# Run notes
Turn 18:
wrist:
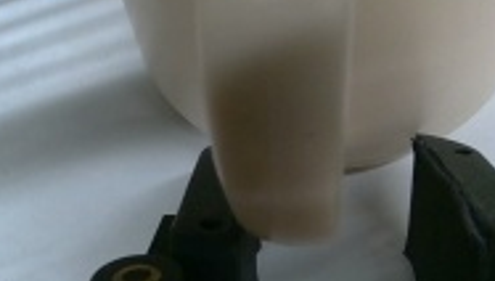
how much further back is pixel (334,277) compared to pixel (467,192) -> 3 centimetres farther.
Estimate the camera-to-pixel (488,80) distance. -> The camera is 11 centimetres from pixel (488,80).
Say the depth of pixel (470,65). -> Close to 10 centimetres.
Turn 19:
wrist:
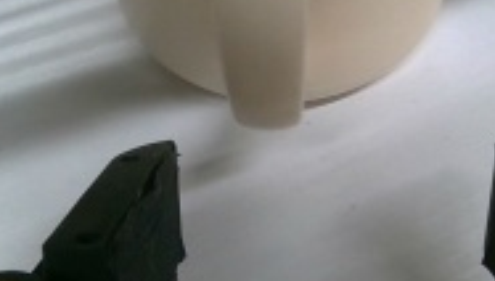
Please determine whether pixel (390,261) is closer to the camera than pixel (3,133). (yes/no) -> yes
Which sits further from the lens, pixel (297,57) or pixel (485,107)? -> Pixel (485,107) is more distant.
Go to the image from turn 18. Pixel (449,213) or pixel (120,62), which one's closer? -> That would be pixel (449,213).
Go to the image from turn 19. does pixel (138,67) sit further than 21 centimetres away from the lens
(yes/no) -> no
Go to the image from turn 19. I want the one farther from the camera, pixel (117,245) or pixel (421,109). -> pixel (421,109)
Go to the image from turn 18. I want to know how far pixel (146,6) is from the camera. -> Somewhere near 10 centimetres.
